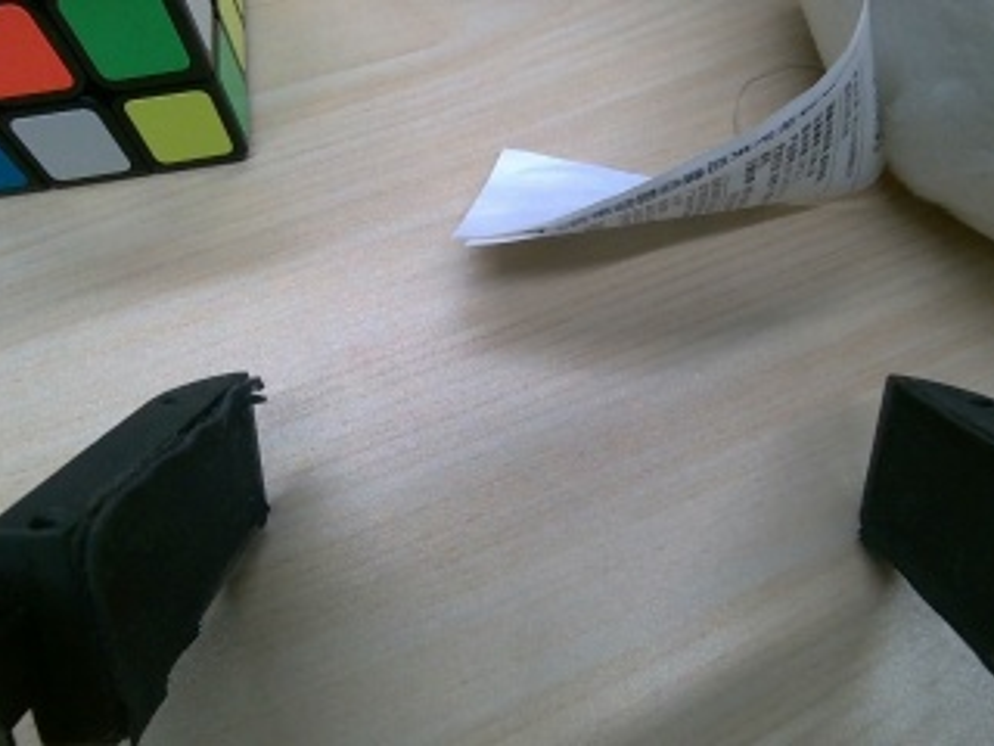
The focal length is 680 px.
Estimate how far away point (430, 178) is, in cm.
12.9
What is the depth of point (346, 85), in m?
0.140
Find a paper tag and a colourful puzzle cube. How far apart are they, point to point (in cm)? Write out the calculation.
Paper tag: pixel (806, 160), depth ≈ 10.8 cm
Colourful puzzle cube: pixel (23, 94), depth ≈ 10.8 cm
Difference in the image plane ≈ 12.7 cm
Depth difference = 10.8 - 10.8 = 0.0 cm
Total distance = √(difference in the image plane² + depth difference²) = √(12.7² + 0.0²) = 12.7 cm
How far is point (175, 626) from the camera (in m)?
0.069
